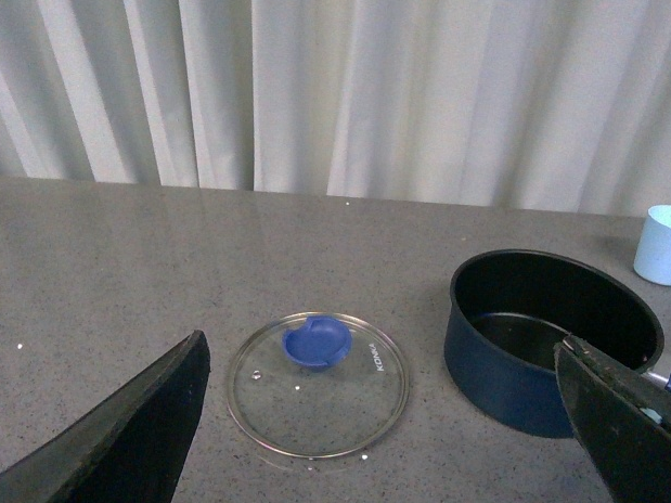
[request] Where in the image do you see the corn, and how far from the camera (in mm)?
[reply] I don't see any corn in this image.
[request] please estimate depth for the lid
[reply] 395 mm
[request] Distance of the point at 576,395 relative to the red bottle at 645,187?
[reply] This image doesn't seem to have a red bottle in it.
